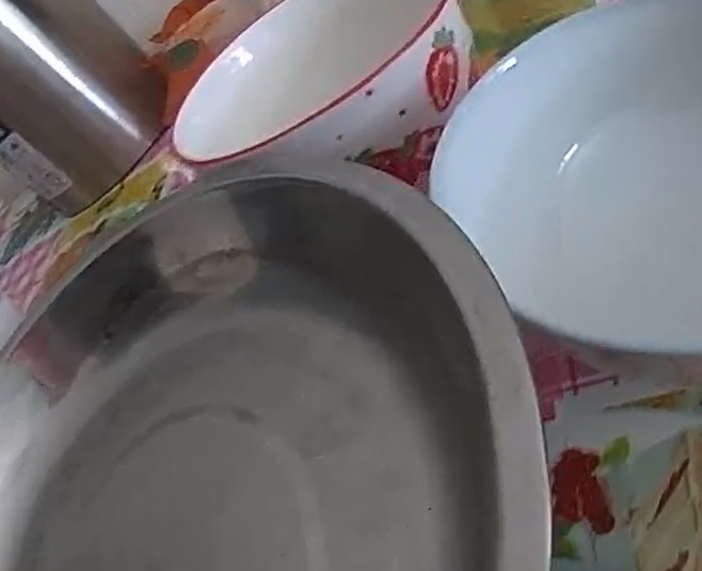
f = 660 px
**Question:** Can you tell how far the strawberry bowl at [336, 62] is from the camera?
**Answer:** 258 millimetres, roughly.

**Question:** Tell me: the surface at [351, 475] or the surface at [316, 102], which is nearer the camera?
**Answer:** The surface at [351, 475].

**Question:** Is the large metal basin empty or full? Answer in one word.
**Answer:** Empty

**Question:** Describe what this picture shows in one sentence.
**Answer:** A large metal basin, a white bowl with a red rim and strawberry pattern, a plain pale bowl and a shiny metallic cylinder sit on a colourful patterned cloth.

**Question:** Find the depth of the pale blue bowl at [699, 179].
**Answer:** I'd say 141 millimetres.

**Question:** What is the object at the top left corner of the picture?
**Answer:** It is a shiny metallic cylinder with a label on its side.

